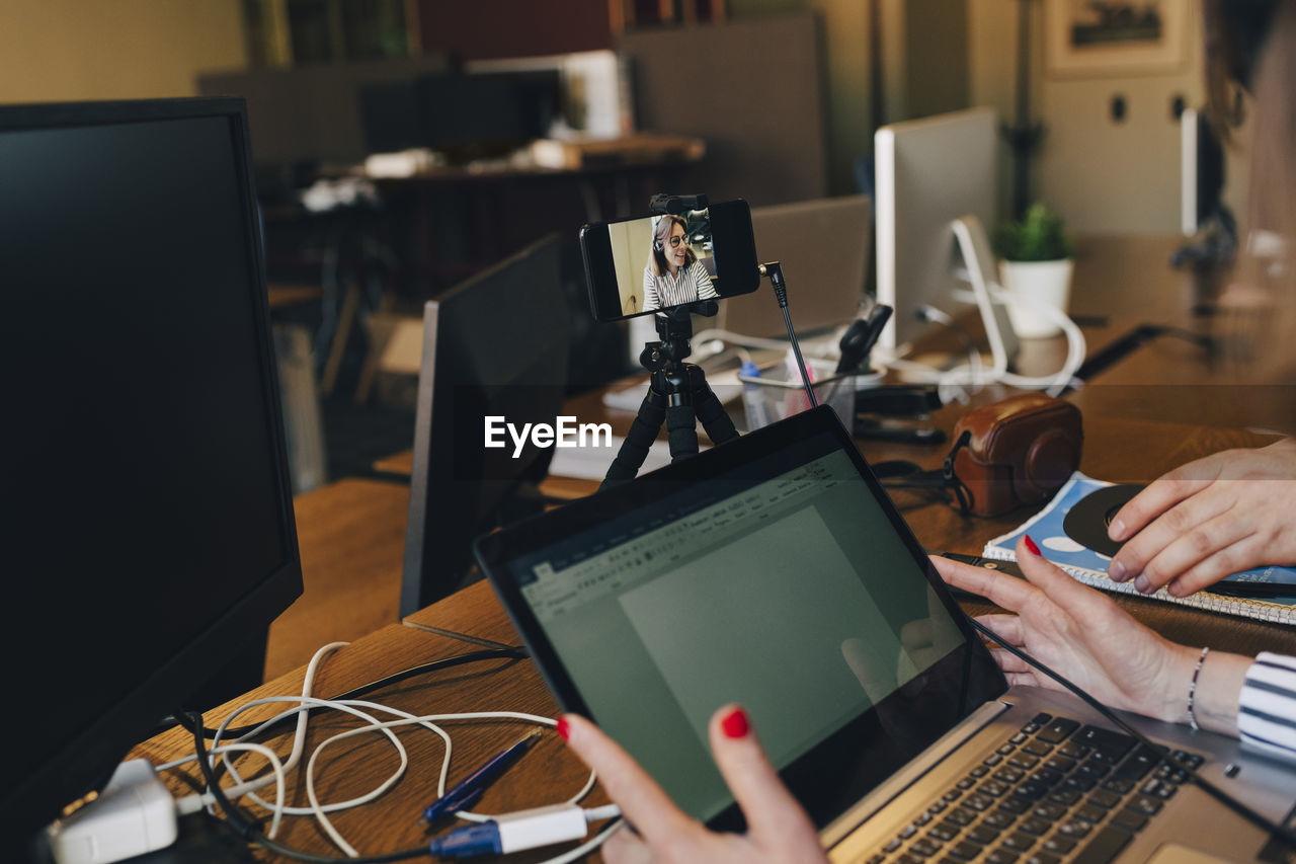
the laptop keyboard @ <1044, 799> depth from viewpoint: 1.19 metres
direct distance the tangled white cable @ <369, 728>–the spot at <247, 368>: 0.30 metres
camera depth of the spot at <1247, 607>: 1.48 metres
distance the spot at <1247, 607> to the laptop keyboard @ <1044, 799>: 0.40 metres
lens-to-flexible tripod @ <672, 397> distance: 1.48 metres
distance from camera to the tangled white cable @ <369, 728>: 1.34 metres
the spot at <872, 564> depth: 1.32 metres
